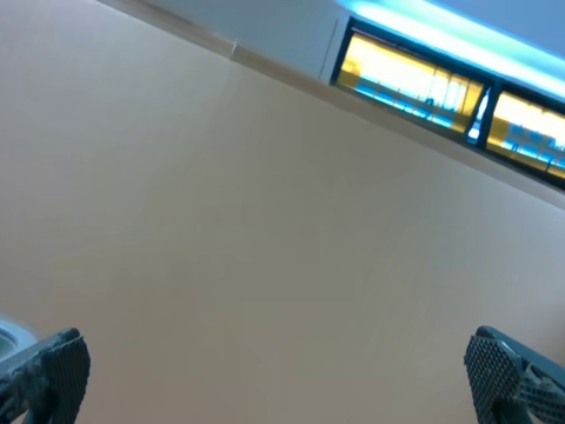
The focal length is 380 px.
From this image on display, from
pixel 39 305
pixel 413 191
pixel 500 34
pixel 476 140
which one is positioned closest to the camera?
pixel 39 305

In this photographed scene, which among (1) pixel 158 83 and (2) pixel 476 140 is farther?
(2) pixel 476 140

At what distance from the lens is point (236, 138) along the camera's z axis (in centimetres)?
66.9

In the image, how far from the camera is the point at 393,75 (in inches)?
104.97

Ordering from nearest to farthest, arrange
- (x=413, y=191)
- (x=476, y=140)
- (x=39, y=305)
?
1. (x=39, y=305)
2. (x=413, y=191)
3. (x=476, y=140)

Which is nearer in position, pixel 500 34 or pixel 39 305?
pixel 39 305

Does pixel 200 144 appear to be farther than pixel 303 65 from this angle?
No

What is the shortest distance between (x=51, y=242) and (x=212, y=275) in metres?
0.263

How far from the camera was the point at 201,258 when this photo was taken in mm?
654

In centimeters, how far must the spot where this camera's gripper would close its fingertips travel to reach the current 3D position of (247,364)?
62.2

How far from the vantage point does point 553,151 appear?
275.0 centimetres

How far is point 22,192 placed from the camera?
59.8 cm

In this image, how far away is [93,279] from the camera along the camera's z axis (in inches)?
24.34

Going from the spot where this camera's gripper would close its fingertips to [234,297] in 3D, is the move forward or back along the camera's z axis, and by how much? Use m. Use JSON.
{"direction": "forward", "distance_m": 0.570}

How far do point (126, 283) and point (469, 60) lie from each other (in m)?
2.803

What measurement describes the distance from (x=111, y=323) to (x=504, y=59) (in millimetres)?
2671

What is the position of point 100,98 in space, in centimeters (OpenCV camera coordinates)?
(-29.9, -18.7, 62.4)

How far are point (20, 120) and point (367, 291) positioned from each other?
0.656m

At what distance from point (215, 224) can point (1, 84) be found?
0.402 meters

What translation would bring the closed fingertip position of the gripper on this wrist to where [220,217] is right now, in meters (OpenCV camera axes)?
(-0.105, -0.025, 0.566)

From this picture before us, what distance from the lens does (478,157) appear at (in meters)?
0.767

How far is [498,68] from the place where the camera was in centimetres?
244.8

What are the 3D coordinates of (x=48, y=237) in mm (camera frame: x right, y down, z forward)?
(-374, 41, 605)

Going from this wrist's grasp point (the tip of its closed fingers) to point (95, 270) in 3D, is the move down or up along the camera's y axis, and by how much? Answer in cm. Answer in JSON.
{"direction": "down", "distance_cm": 6.1}

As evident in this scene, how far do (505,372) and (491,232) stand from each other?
2.586 feet

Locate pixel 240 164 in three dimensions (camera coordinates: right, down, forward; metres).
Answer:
(-0.073, -0.083, 0.670)

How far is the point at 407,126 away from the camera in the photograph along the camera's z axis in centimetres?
73.3
